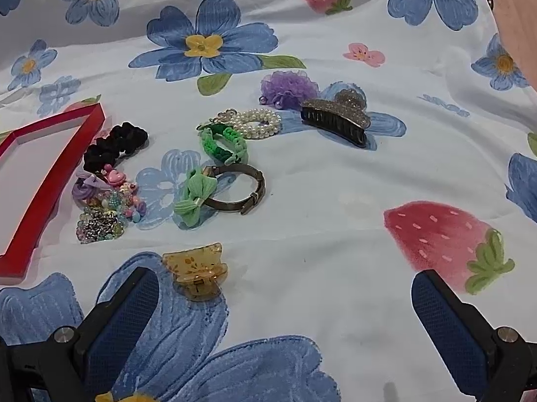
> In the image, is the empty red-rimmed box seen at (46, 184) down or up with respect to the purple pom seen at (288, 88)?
down
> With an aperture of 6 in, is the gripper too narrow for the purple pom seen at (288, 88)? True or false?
false
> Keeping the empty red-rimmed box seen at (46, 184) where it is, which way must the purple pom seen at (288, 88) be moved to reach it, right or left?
left
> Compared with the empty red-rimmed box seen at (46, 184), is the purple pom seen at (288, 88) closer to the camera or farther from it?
farther
